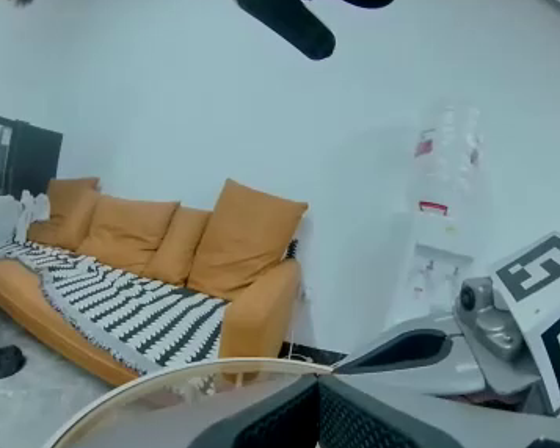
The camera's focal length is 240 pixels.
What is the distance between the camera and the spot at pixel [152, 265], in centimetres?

100.7 cm.

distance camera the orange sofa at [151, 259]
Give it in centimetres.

102.8 cm.

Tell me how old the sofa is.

Can't tell from the photo.

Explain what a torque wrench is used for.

It tightens bolts or nuts to a specific torque.

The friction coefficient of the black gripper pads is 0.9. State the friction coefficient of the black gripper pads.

0.9

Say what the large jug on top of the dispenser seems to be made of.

Clear plastic

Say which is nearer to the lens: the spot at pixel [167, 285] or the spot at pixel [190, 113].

The spot at pixel [167, 285].

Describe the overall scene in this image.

A room with a pale wall is seen from a low, wide-angle view, with a long piece of seating on the left and a white water dispenser on the right. Parts of a gripper and a round, pale-rimmed surface fill the foreground.

